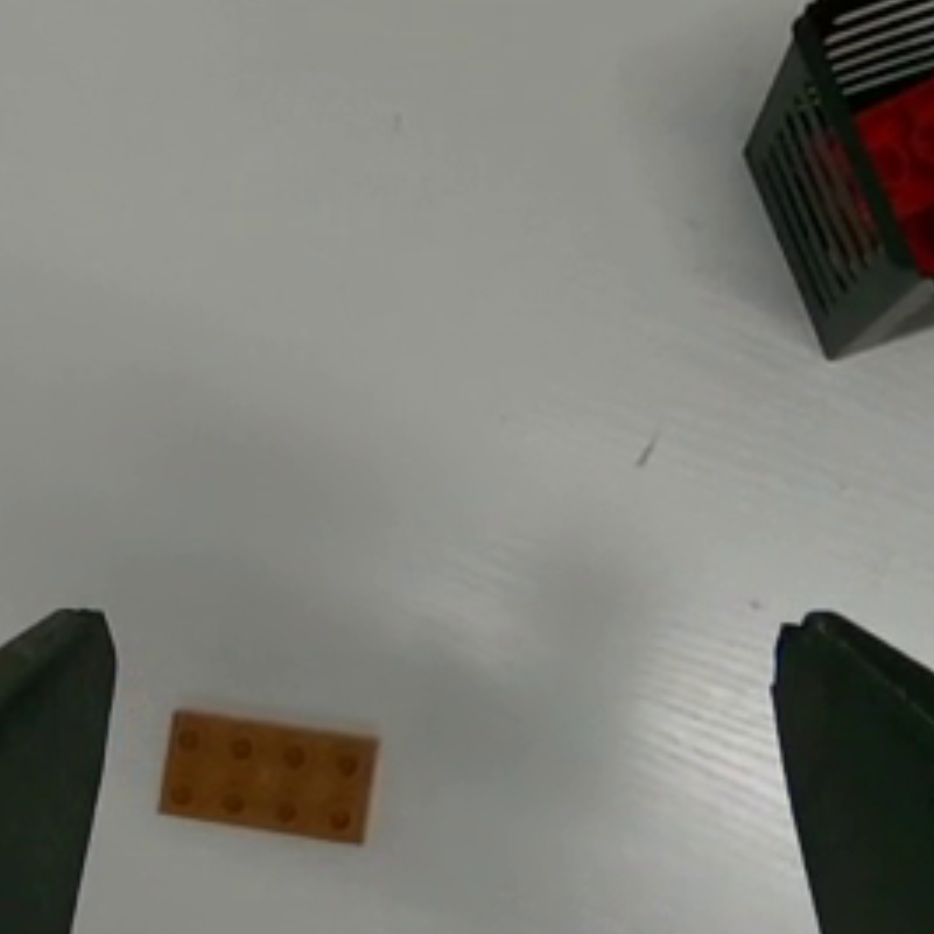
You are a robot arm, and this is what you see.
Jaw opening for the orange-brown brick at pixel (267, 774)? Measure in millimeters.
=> 33 millimeters
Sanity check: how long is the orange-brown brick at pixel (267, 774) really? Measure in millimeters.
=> 65 millimeters
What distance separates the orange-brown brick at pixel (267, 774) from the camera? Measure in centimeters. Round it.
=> 42 centimeters
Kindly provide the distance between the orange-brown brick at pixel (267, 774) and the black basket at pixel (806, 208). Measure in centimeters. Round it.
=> 23 centimeters
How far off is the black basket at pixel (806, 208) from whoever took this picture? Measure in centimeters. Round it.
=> 39 centimeters
